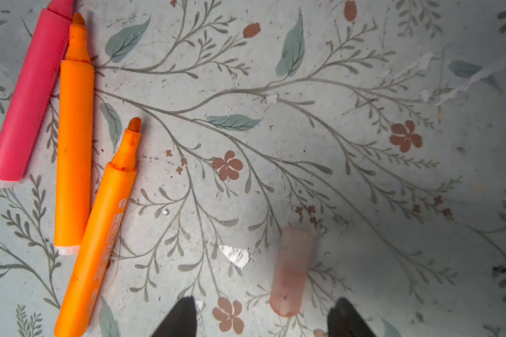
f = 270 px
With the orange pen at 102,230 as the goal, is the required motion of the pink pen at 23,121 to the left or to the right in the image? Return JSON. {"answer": "right"}
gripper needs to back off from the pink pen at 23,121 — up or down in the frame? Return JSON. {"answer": "down"}
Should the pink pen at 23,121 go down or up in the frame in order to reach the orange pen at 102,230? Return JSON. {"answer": "down"}
